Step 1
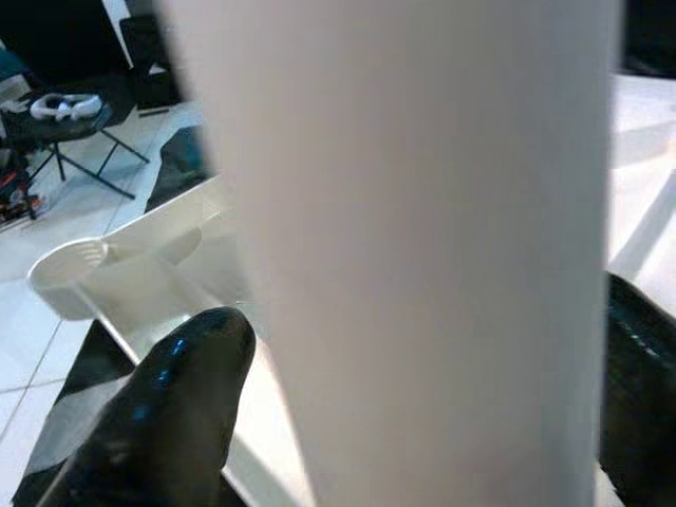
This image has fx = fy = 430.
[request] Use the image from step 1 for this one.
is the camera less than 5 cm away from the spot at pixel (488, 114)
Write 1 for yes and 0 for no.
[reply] 1
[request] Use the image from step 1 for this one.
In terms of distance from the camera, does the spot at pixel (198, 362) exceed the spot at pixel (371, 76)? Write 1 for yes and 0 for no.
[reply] 1
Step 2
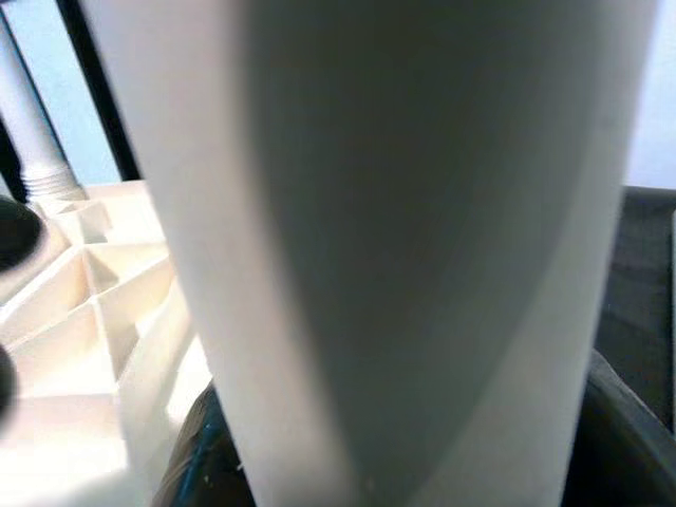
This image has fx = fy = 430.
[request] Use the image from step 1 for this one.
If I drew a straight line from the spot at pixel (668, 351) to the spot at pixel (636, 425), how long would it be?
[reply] 1.2 cm
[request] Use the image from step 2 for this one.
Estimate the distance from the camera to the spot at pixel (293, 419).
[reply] 5.5 cm
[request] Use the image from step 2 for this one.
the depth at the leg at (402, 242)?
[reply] 4.5 cm
